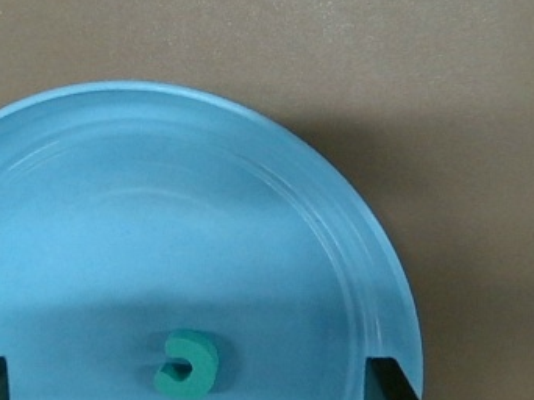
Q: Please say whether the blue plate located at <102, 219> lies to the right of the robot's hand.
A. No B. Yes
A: A
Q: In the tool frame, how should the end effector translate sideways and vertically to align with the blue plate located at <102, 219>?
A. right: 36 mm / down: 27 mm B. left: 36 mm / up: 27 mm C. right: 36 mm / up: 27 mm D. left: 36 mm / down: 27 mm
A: B
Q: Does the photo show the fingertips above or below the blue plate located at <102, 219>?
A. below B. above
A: A
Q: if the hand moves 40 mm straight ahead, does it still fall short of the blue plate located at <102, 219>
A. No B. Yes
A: B
